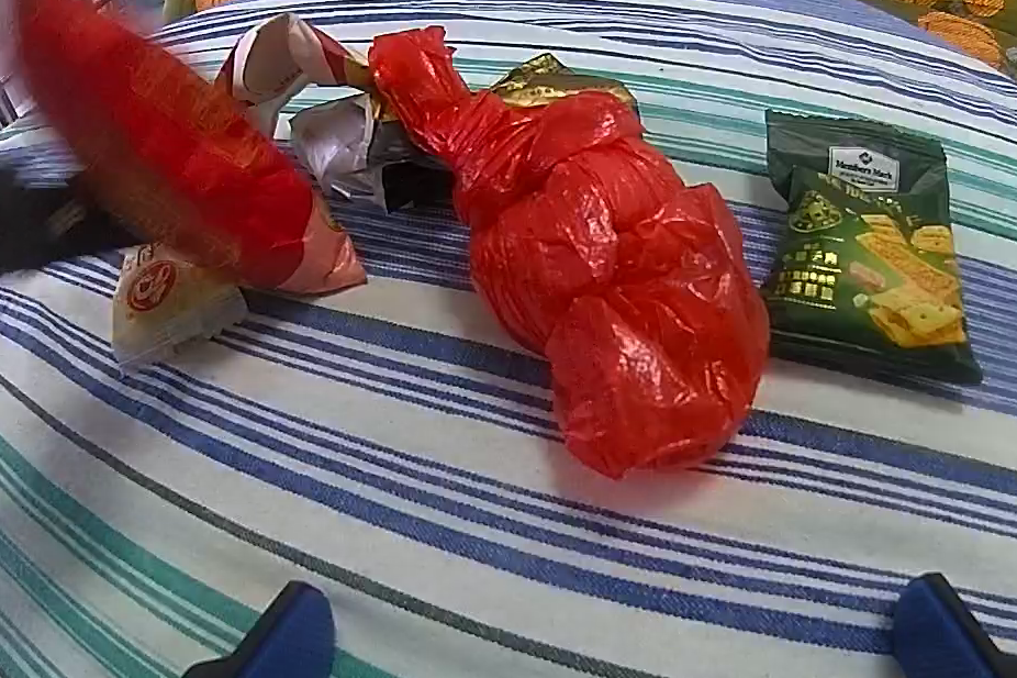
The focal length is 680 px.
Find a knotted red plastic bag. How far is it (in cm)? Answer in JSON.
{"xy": [611, 262], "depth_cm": 11.5}
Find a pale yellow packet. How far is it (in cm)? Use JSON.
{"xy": [167, 296], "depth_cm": 13.7}
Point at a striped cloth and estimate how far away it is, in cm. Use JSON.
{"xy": [611, 669], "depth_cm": 10.5}
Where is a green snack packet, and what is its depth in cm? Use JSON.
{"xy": [869, 246], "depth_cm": 13.5}
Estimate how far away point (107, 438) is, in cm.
13.3
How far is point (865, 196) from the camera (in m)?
0.155
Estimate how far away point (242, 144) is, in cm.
11.2
